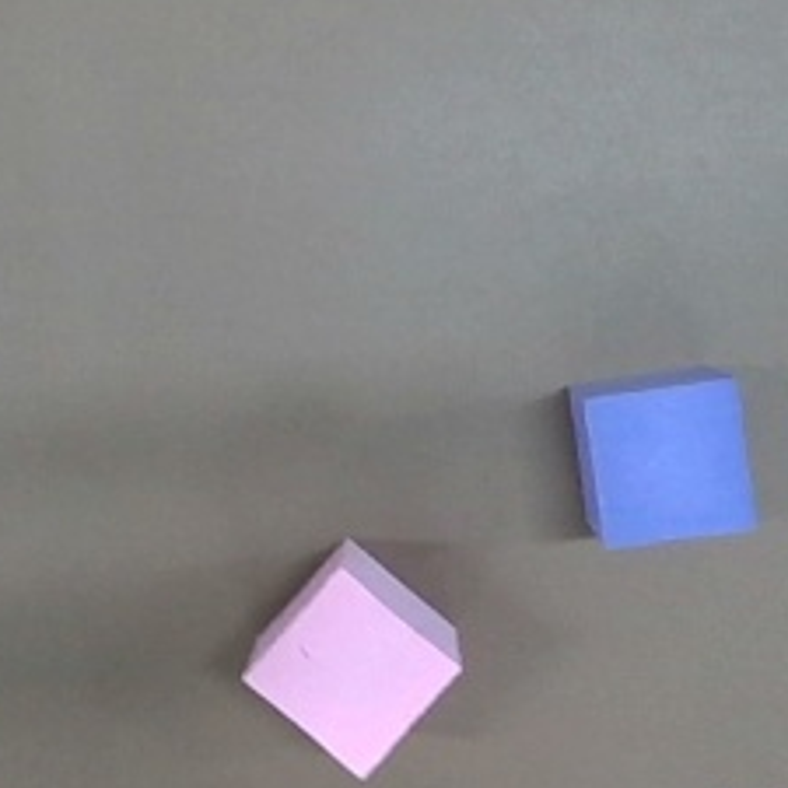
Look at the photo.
**In a left-right flipped copy of this picture, which side would the light blue block at pixel <663, 432> be on relative to the pink block at pixel <362, 656>, right or left?**
left

**Rotate the picture so its left edge becomes the top. Is the light blue block at pixel <663, 432> now above or below the pink block at pixel <362, 656>?**
below

**If you crop this photo from the bottom edge upward, is the pink block at pixel <362, 656> the last of the two to be cut away, compared with the light blue block at pixel <663, 432>?**
no

